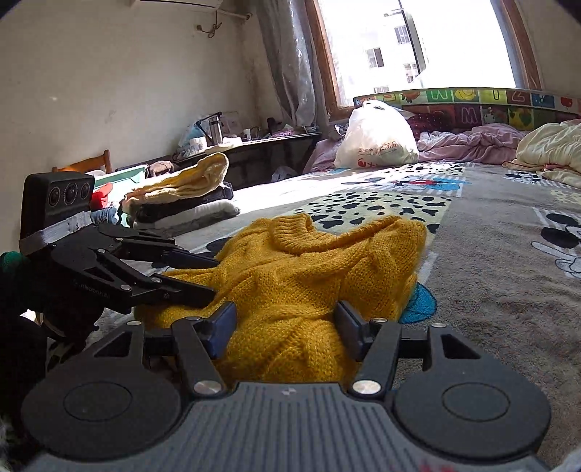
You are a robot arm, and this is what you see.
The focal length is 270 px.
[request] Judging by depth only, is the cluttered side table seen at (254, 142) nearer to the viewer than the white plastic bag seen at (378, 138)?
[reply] no
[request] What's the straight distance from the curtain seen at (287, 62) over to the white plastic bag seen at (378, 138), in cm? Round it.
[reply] 120
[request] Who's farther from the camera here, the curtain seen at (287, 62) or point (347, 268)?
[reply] curtain seen at (287, 62)
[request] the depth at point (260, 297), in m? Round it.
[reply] 0.15
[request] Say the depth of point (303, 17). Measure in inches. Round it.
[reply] 60
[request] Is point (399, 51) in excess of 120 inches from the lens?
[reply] no
